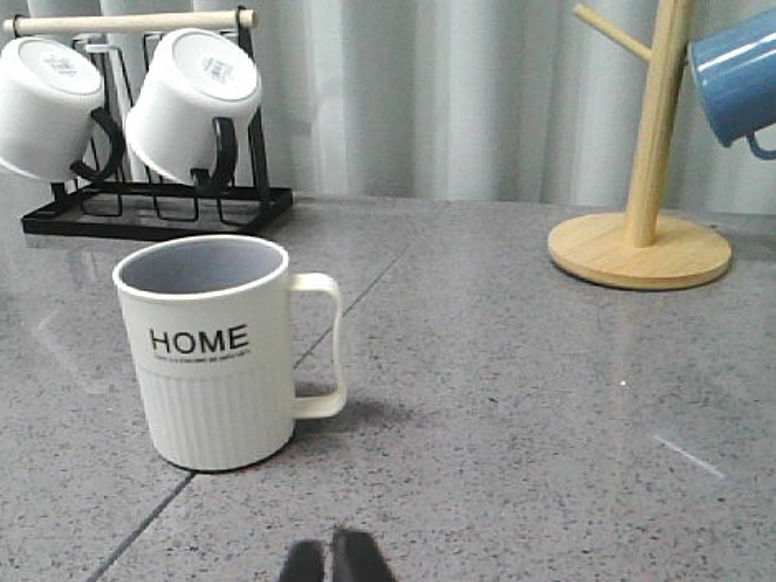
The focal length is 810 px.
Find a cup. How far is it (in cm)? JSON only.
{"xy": [202, 298], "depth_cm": 35.2}
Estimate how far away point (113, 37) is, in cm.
73.5
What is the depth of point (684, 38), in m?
0.532
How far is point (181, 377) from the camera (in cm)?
37.3
